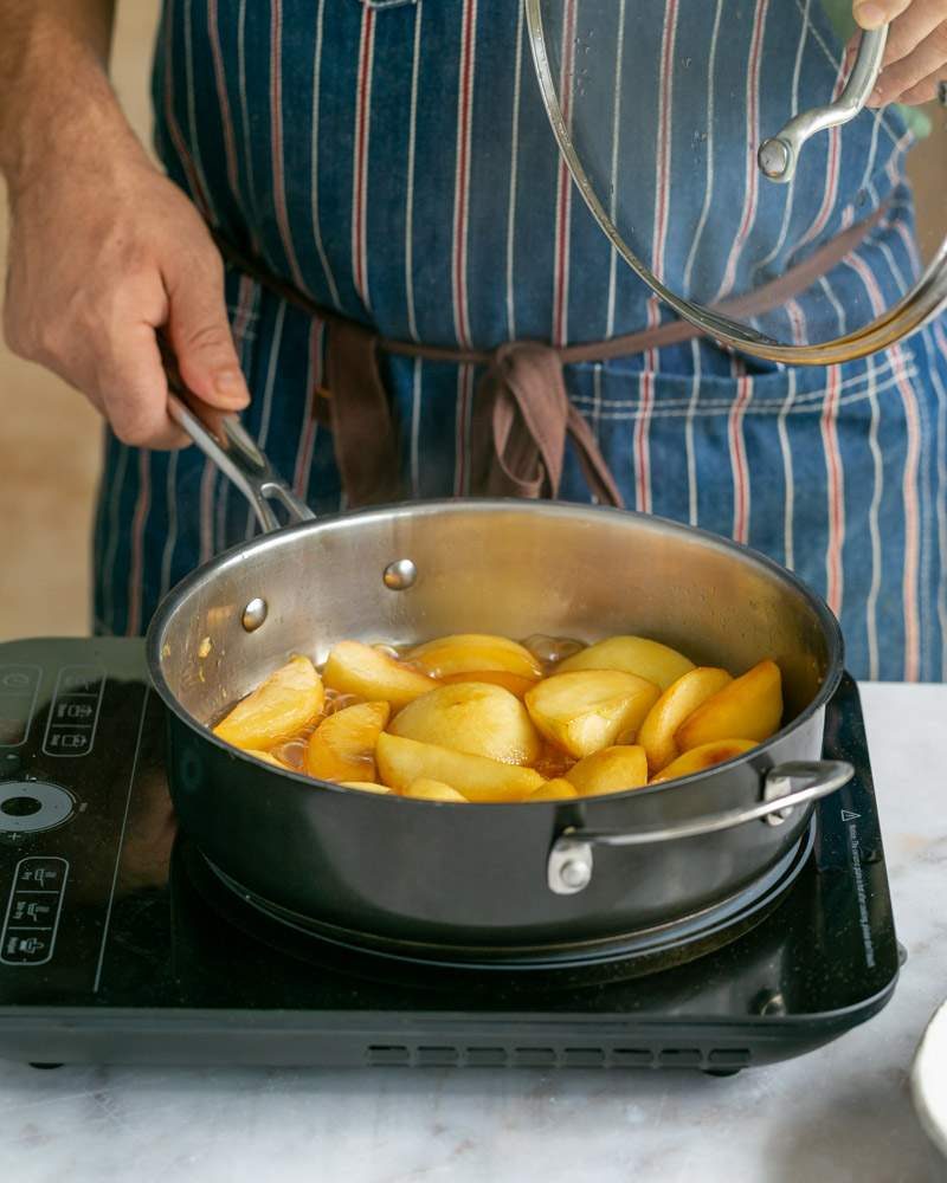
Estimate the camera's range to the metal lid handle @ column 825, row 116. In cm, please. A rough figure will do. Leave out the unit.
85

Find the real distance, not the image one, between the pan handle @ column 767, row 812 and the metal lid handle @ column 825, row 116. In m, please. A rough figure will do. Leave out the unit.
0.25

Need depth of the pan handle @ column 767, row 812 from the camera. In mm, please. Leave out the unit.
790

